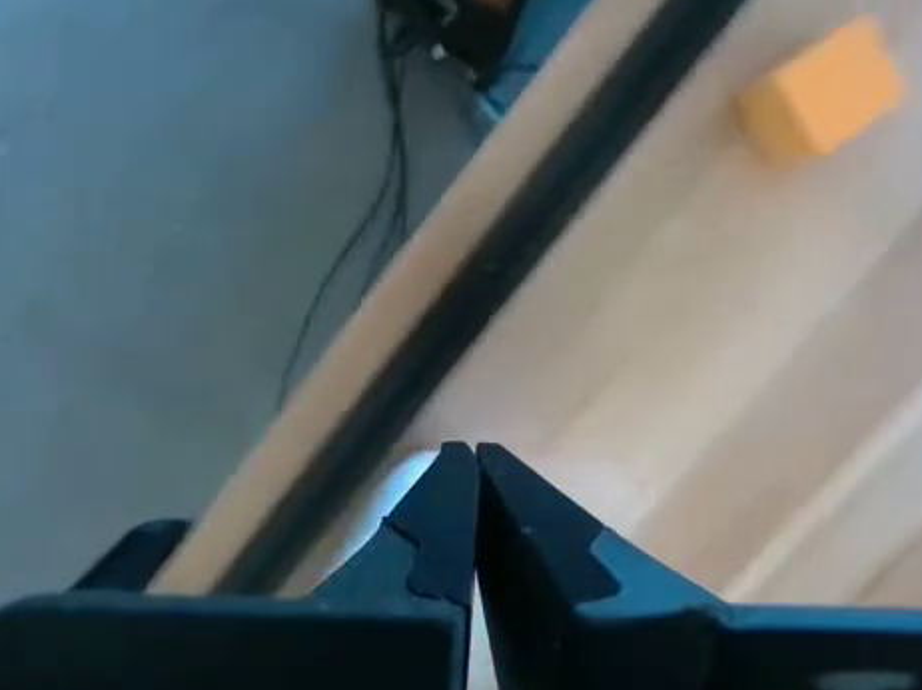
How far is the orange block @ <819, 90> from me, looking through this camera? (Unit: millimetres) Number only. 197
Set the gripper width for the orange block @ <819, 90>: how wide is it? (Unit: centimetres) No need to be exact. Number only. 3
